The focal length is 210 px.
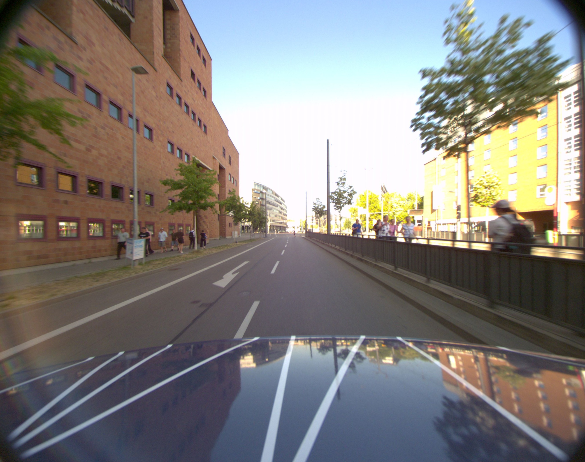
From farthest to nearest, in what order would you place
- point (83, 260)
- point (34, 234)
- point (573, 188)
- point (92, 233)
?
1. point (573, 188)
2. point (92, 233)
3. point (83, 260)
4. point (34, 234)

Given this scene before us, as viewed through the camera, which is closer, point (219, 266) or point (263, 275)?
point (263, 275)

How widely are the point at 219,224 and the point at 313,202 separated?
54.9 feet

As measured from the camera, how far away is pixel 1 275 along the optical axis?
22.4ft

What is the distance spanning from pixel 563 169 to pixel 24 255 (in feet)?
164

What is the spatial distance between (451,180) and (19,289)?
60712mm

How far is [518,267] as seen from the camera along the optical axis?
2.70 meters

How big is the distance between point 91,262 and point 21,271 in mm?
2510

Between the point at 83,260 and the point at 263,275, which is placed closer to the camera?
the point at 263,275

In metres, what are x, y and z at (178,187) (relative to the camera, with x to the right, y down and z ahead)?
(-7.31, -2.93, 13.02)

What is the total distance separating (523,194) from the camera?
31.5 meters

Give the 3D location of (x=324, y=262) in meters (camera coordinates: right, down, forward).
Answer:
(1.53, 1.45, 10.01)

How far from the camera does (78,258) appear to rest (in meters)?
9.19

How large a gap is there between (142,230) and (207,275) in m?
6.15

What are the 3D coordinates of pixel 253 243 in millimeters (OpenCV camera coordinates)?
(-5429, 1340, 27519)

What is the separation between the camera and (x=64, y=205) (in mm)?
8638

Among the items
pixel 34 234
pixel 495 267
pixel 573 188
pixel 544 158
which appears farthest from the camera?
pixel 544 158

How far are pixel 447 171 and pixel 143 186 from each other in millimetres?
57689

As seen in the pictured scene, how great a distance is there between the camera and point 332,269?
844cm

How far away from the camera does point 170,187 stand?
13052 millimetres

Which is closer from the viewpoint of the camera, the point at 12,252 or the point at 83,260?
the point at 12,252

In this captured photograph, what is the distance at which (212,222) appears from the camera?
106ft

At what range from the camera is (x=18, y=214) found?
7221 millimetres
